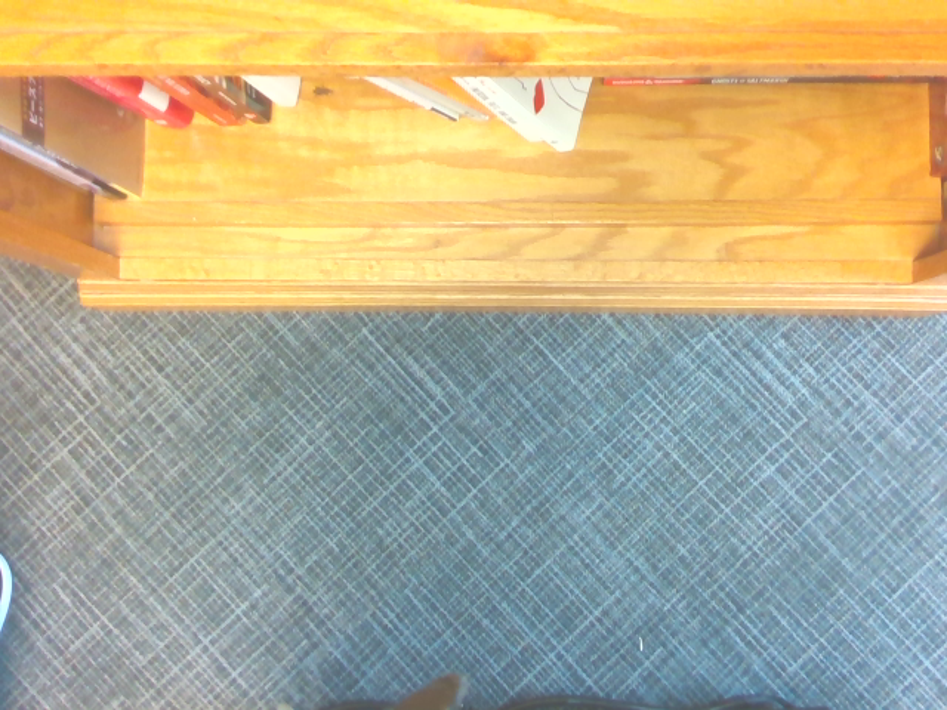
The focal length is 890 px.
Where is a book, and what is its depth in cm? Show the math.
Location: (64, 129)
Opposite edges: (52, 173), (91, 93)
Size in pixels = √((91 − 52)² + (173 − 93)²) = 89 px
Actual size ≈ 7.3 cm
Depth = focal length × actual size ÷ size in pixels = 890 × 7.3 ÷ 89 = 73.0 cm
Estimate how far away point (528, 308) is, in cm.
88.3
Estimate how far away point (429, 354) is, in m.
0.931
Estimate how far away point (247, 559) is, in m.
0.926
